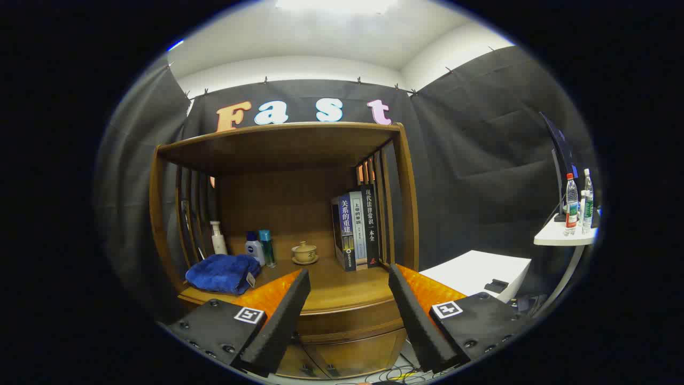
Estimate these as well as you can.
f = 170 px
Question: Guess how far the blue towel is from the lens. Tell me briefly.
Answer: It's 30.7 cm away.

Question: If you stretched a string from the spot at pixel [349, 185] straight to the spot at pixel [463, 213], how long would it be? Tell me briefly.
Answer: The distance is about 89.9 cm.

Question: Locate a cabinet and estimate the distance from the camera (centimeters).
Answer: [283, 160], 49.2 cm

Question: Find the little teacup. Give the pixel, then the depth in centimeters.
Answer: [305, 252], 53.0 cm

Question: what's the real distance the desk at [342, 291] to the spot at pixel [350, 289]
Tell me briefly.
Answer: 2.0 cm

